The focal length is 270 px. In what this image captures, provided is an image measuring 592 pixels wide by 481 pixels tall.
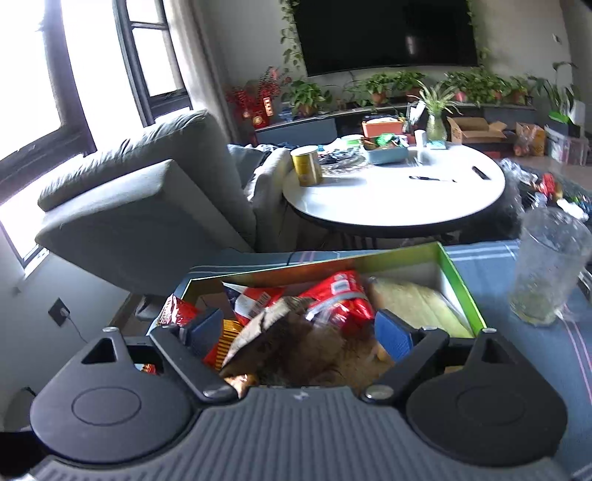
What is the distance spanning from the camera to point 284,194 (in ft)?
2.781

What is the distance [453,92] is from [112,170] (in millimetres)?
2458

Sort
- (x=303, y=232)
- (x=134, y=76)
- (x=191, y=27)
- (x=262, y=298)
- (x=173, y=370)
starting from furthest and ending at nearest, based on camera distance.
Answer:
1. (x=191, y=27)
2. (x=134, y=76)
3. (x=303, y=232)
4. (x=262, y=298)
5. (x=173, y=370)

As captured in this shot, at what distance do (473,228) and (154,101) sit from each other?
1.908 metres

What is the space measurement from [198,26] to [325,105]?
1.298m

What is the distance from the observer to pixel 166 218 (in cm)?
43.9

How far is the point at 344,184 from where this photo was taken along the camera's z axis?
2.638ft

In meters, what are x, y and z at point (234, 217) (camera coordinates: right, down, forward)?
(-0.145, -0.064, 0.617)

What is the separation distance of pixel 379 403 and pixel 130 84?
195.5cm

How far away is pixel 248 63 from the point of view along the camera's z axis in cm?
195.0

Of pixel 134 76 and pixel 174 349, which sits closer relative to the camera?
pixel 174 349

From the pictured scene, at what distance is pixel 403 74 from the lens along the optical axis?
69.96 inches

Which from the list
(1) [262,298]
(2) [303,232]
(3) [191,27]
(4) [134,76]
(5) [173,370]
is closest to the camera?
(5) [173,370]

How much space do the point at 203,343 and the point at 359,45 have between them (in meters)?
2.418

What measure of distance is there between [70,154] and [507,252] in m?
1.515

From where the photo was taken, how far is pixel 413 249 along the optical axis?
0.847ft

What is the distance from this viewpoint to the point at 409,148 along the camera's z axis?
0.963 metres

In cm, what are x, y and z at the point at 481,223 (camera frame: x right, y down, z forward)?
(45.7, -5.4, 57.5)

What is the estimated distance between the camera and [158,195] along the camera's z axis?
388 mm

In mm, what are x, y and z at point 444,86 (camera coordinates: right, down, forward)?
(1260, -1372, 1830)

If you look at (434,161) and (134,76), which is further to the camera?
(134,76)

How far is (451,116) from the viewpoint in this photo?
182.2cm
